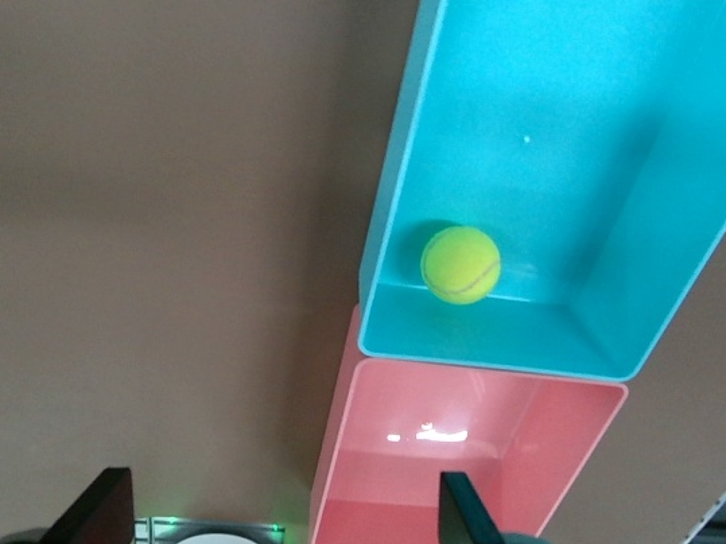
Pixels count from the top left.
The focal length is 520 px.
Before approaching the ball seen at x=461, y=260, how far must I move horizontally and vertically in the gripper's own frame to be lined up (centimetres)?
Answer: right by 12.4 centimetres, up by 5.5 centimetres
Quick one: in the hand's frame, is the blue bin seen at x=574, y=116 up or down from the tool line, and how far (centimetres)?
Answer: up by 17.2 centimetres
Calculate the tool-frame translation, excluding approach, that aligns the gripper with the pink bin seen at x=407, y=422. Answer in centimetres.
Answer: right by 10.7 centimetres, down by 13.5 centimetres
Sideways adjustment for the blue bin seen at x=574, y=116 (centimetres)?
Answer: right by 21.4 centimetres
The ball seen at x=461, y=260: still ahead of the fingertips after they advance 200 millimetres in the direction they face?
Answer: yes
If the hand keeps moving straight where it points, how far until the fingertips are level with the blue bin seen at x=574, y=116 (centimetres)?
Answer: 27.4 centimetres
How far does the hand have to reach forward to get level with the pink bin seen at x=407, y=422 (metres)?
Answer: 0.412 metres
